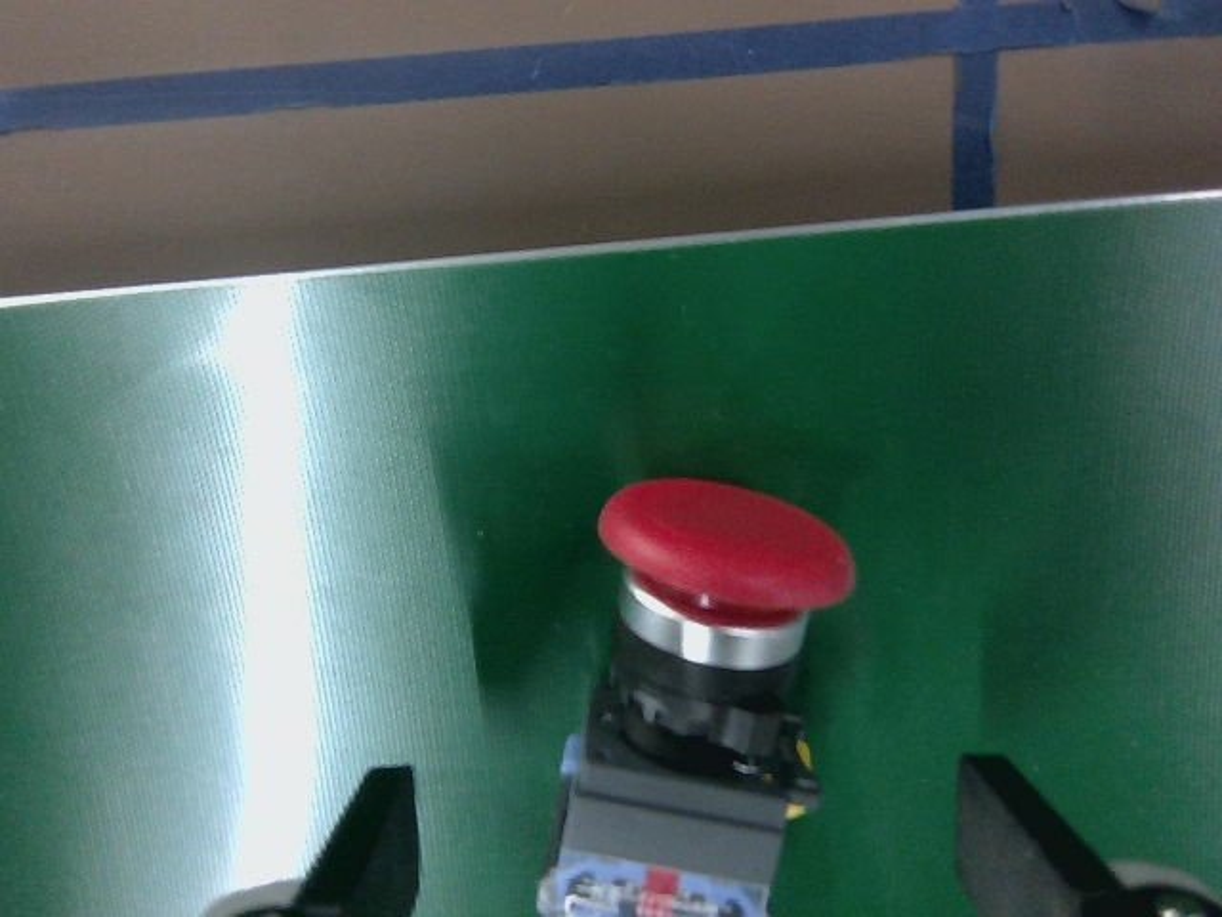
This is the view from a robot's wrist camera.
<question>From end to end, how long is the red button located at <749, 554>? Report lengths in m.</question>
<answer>Maybe 0.042 m.</answer>
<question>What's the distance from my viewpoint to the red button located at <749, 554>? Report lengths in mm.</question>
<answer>Around 136 mm.</answer>
